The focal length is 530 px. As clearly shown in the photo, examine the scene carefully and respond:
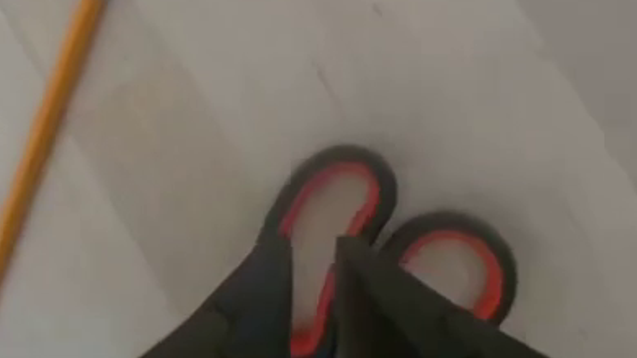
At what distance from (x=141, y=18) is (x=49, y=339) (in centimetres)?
12.4

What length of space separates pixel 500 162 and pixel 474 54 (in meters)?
0.033

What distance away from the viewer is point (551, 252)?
16.4 cm

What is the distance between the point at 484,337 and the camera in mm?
66

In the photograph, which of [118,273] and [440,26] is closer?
[440,26]

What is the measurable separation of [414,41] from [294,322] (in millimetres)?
97

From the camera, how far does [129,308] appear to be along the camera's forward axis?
7.31 inches

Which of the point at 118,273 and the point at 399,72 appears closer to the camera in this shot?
the point at 399,72

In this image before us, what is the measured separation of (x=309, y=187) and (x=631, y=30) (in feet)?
0.328

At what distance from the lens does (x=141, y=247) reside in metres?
0.183

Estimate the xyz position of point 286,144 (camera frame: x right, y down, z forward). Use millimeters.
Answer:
(-11, -11, 172)

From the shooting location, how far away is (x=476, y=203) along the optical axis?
166 millimetres

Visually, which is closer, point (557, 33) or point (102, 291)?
point (557, 33)

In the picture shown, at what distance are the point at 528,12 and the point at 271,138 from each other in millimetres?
84

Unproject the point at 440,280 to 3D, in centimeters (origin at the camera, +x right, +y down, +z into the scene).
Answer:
(3.6, 3.0, 16.6)

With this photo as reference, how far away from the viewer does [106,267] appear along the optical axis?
0.608 feet

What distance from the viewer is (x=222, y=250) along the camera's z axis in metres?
0.178

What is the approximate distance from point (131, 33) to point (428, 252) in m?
0.121

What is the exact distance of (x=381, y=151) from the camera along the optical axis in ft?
0.550

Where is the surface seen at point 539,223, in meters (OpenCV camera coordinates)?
(0.064, 0.013, 0.164)

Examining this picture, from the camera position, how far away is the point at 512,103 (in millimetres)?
161
